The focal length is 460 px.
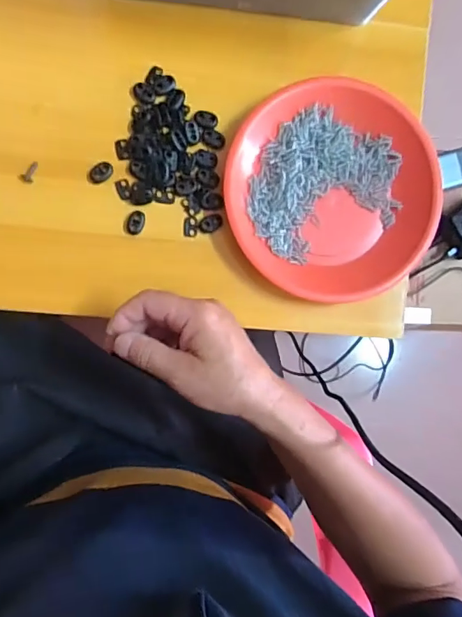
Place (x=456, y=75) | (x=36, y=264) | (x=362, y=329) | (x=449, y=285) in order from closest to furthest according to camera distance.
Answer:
1. (x=36, y=264)
2. (x=362, y=329)
3. (x=449, y=285)
4. (x=456, y=75)

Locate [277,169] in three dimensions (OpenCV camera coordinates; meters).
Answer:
(0.042, -0.126, 0.429)

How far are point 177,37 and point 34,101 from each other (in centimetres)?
14.7

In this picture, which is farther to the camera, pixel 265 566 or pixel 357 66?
pixel 357 66

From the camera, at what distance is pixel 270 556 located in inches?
13.40

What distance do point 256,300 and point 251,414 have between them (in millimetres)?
147

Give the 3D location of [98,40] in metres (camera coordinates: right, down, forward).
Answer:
(-0.123, -0.248, 0.438)

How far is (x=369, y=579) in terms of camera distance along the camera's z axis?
39.2cm

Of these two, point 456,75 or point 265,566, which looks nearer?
point 265,566

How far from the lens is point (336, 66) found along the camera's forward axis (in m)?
0.464

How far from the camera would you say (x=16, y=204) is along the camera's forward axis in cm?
41.0

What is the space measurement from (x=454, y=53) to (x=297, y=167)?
3.293ft

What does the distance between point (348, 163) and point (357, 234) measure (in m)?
0.066

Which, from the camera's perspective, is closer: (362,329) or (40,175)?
(40,175)

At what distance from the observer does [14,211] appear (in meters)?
0.410

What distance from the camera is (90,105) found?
429mm

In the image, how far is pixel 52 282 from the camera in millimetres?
412

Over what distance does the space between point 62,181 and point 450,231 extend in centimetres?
57.4

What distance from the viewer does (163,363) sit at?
334mm

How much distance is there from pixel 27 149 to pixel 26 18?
12.0 centimetres

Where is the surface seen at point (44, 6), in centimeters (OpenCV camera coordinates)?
(-16.9, -27.2, 42.7)

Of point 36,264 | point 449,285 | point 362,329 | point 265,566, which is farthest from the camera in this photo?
point 449,285

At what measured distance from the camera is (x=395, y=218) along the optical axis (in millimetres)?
444
